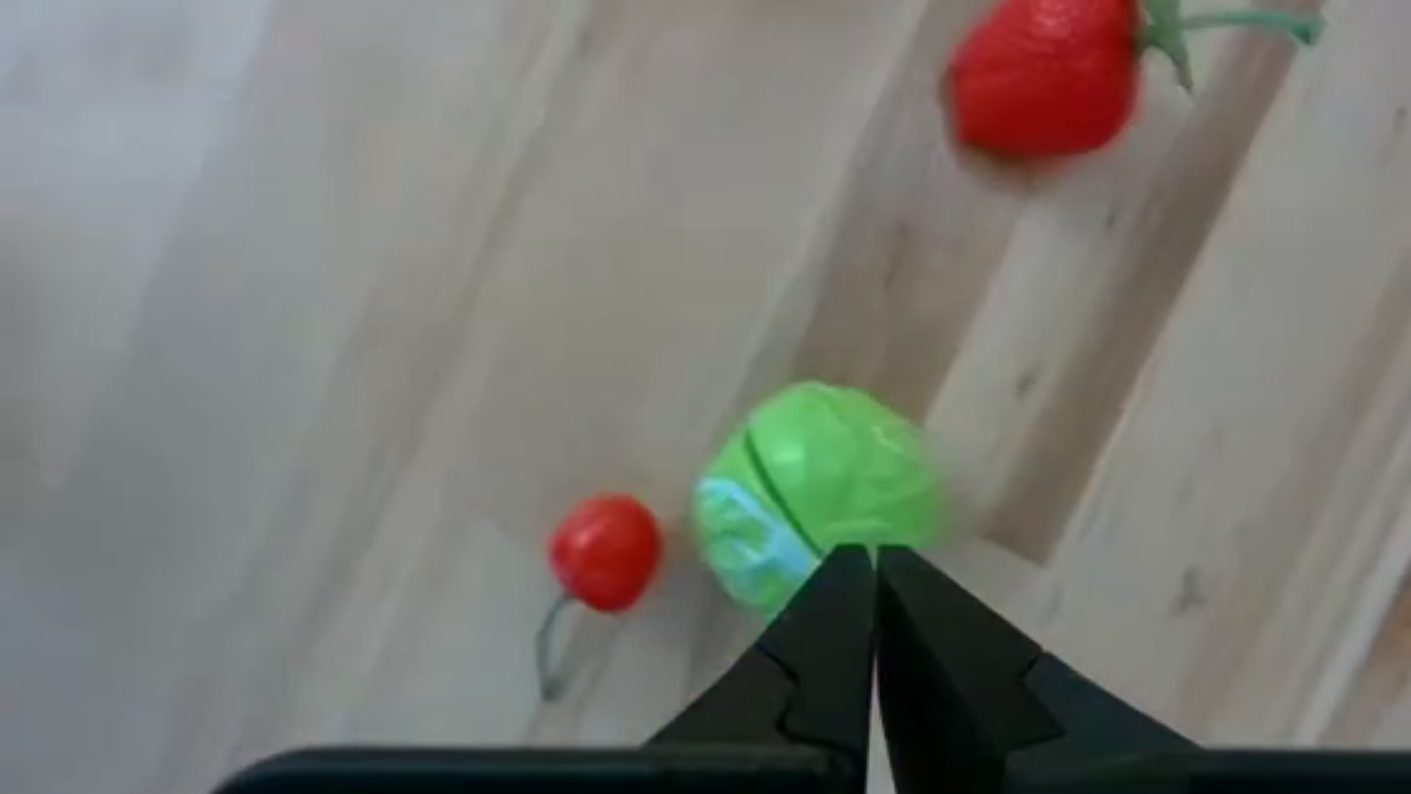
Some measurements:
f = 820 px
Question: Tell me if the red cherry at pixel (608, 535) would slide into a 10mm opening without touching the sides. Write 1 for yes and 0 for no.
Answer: 0

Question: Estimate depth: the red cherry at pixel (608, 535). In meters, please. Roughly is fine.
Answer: Depth: 0.18m.

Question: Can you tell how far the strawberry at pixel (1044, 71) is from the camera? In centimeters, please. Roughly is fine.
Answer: Its depth is about 16cm.

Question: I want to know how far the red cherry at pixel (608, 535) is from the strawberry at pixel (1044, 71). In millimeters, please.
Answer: Close to 133mm.

